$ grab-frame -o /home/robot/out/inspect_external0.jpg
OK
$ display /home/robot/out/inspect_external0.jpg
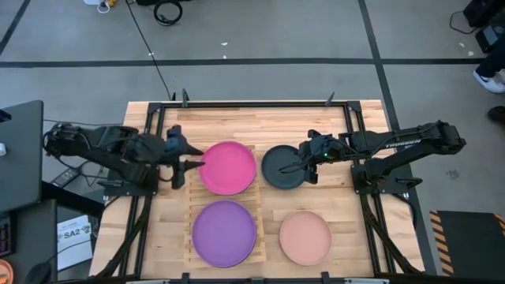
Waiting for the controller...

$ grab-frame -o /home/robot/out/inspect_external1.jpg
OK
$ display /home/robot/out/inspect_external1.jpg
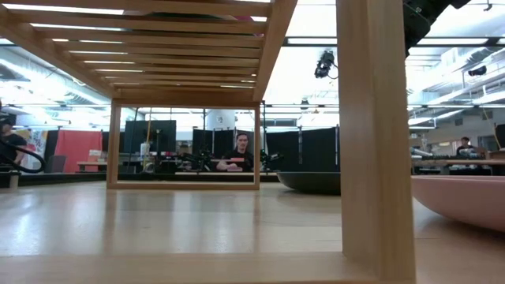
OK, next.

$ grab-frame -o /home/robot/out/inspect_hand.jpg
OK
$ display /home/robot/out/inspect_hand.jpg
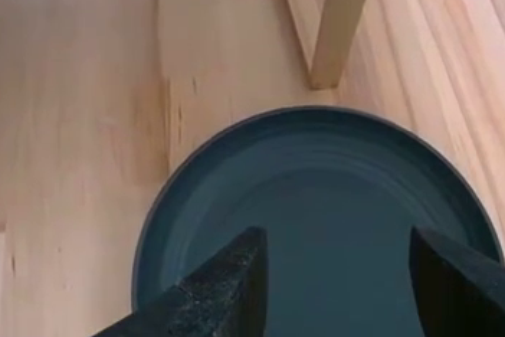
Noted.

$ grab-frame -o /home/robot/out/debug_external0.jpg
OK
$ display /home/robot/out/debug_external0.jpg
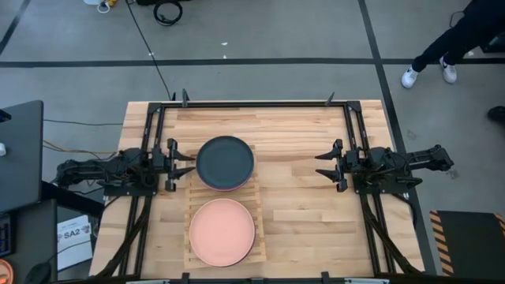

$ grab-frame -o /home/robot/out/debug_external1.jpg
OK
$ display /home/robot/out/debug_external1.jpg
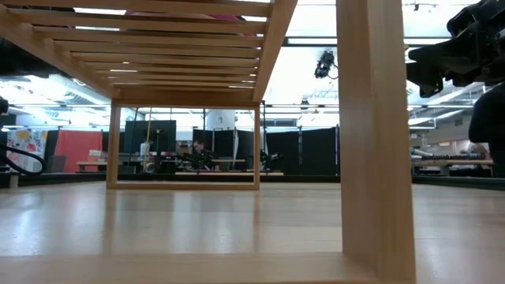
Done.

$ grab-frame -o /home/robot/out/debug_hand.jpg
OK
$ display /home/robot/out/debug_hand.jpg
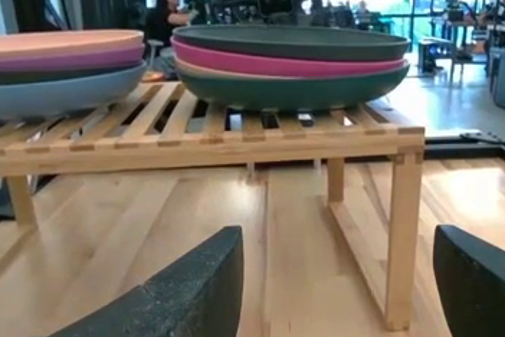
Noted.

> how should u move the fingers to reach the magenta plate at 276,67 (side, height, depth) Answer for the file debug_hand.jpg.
left: 2.5 centimeters, up: 0.6 centimeters, forward: 21.3 centimeters
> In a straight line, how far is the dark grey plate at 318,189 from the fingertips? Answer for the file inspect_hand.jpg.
16.7 centimeters
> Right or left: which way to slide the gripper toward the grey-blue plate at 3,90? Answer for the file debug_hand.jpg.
left
